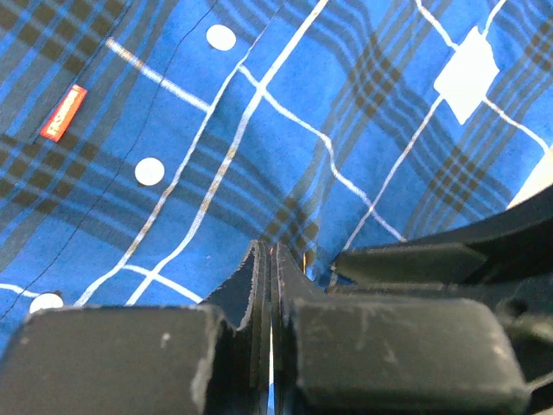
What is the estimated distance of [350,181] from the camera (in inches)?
8.10

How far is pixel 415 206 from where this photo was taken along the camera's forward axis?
0.230 m

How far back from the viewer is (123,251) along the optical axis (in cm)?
16.3

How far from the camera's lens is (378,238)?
0.728 feet

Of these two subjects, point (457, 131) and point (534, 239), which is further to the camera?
point (457, 131)

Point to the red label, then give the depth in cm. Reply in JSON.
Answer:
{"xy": [63, 113], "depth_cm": 14.4}

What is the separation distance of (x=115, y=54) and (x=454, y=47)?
209 millimetres

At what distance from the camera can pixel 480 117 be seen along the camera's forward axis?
0.792ft

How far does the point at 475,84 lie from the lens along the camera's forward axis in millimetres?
236

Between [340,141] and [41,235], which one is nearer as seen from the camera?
[41,235]

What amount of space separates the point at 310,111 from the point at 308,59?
2.8 cm

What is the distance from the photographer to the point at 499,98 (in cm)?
24.4

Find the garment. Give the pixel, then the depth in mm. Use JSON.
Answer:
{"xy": [363, 130], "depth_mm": 207}

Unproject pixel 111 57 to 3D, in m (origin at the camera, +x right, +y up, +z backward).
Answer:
(-0.073, 0.067, -0.148)

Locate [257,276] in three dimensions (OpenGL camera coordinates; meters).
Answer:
(-0.006, -0.020, -0.104)

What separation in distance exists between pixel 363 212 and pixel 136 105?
0.141m

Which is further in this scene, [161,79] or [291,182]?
[291,182]

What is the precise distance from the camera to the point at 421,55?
0.215 m
